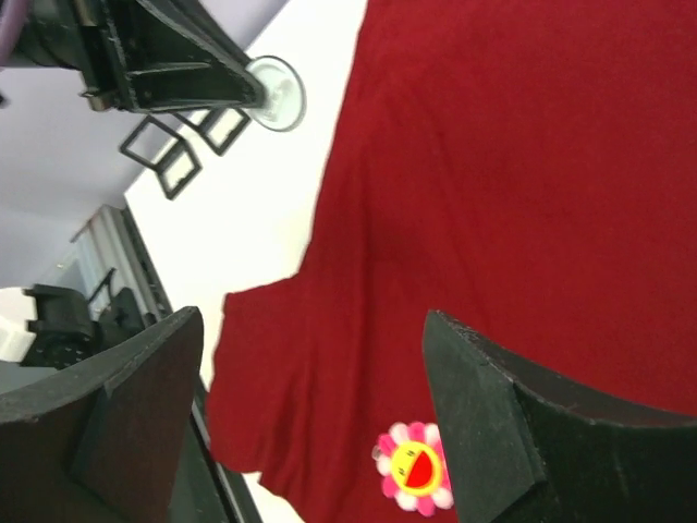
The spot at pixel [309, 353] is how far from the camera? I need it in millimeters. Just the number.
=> 460
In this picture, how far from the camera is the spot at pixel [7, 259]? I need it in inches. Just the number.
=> 28.6
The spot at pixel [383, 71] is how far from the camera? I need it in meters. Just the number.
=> 0.536
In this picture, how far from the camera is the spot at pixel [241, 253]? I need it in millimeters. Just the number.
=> 566
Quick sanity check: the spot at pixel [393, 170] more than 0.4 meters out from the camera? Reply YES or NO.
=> YES.
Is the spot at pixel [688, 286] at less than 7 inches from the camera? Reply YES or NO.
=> NO.
